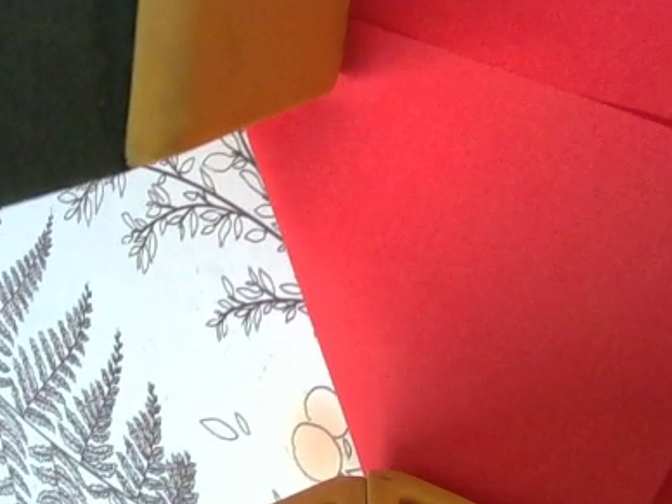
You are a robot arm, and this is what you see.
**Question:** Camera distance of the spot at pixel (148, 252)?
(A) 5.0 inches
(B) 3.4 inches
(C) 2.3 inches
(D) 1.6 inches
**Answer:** A

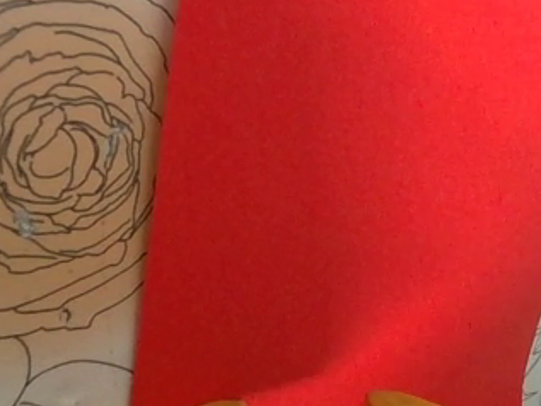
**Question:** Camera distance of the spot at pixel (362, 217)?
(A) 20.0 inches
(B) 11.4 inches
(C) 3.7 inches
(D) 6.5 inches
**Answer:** C

